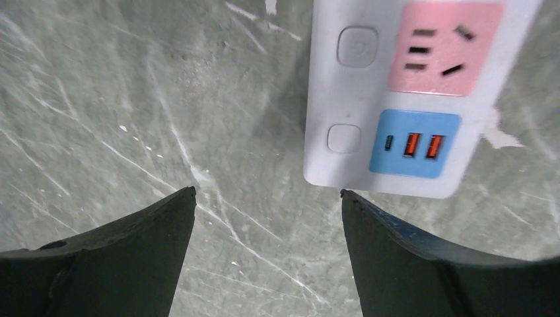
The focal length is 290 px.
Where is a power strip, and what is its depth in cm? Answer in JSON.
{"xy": [356, 86], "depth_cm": 12.2}
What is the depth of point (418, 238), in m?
0.084
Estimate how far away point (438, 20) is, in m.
0.104
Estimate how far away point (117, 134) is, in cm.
19.8
